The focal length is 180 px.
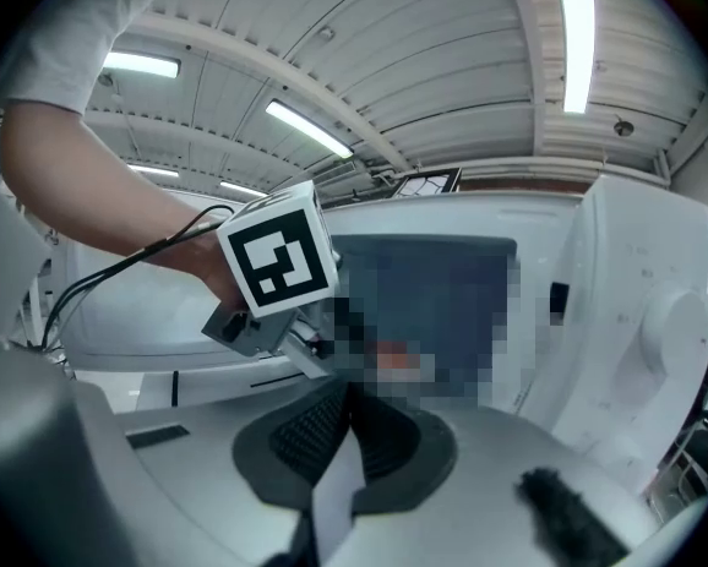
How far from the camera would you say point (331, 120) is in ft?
6.300

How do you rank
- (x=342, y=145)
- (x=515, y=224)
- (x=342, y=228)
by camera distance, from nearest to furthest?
(x=515, y=224) → (x=342, y=228) → (x=342, y=145)

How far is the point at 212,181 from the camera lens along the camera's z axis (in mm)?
3543

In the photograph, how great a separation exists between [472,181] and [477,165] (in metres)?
0.373

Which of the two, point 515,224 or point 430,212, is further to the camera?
point 430,212

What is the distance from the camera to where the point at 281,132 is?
2199mm

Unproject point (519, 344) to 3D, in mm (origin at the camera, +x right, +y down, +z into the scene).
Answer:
(109, 40, 94)

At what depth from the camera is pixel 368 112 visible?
5.653 ft

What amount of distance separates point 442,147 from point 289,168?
277.4 cm

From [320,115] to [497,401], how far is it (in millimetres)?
2855

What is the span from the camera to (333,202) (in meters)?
3.868

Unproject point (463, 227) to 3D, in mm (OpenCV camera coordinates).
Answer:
(81, -42, 122)

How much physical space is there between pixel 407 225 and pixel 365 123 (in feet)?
8.495

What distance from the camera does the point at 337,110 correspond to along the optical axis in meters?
1.612

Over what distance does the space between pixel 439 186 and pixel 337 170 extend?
3241 millimetres

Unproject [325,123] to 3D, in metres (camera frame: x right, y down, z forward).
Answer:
(-0.379, -2.126, 1.975)

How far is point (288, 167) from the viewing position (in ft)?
10.334

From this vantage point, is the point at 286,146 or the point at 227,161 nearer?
the point at 286,146

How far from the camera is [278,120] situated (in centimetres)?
193.2

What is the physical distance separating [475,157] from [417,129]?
0.963m

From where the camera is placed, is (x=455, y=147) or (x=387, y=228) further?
(x=455, y=147)

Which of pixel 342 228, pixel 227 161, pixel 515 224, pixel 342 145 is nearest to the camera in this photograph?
pixel 515 224

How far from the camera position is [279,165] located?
3108mm
